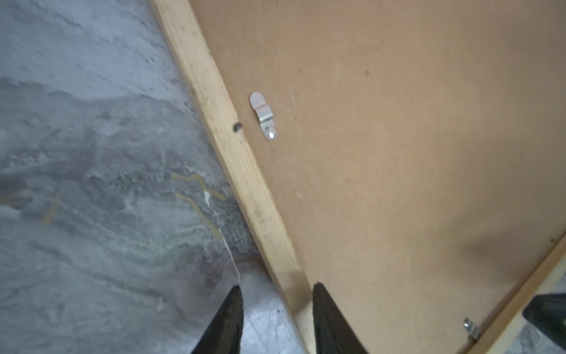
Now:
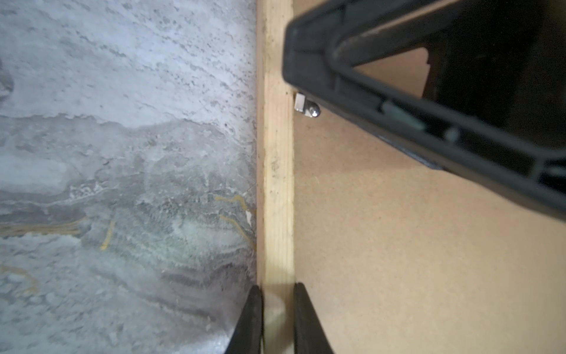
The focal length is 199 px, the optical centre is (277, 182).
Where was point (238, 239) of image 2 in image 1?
[195, 219]
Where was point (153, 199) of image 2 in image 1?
[104, 173]
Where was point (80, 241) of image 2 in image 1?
[19, 212]
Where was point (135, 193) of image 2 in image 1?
[85, 166]
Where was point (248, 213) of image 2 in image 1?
[207, 193]
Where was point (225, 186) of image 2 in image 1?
[183, 165]
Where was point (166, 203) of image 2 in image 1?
[119, 178]
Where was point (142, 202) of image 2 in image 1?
[92, 176]
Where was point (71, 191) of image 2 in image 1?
[11, 160]
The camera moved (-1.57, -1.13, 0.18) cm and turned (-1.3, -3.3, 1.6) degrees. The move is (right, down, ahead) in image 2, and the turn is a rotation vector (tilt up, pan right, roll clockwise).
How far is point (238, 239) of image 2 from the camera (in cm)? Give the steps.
Same point in image 1: (195, 219)
Lens distortion: small
Without the rotation = (195, 219) rotated by (1.3, 3.3, -1.6) degrees = (209, 216)
Parallax in x = 209 - 238 = -29 px
Pixels from centre = 209 - 277 = -68 px
Depth = (focal length * move right - pixels from centre * move ahead) / parallax = (199 * (-1.57) - (-68) * 0.18) / (-29) = (-312.43 - (-12.24)) / (-29) = -300.19 / (-29) = 10.4 cm
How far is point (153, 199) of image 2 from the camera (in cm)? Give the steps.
Same point in image 1: (104, 173)
Lens distortion: small
Without the rotation = (104, 173) rotated by (1.3, 3.3, -1.6) degrees = (123, 173)
Parallax in x = 123 - 153 = -30 px
Pixels from centre = 123 - 277 = -154 px
Depth = (focal length * move right - pixels from centre * move ahead) / parallax = (199 * (-1.57) - (-154) * 0.18) / (-30) = (-312.43 - (-27.72)) / (-30) = -284.71 / (-30) = 9.5 cm
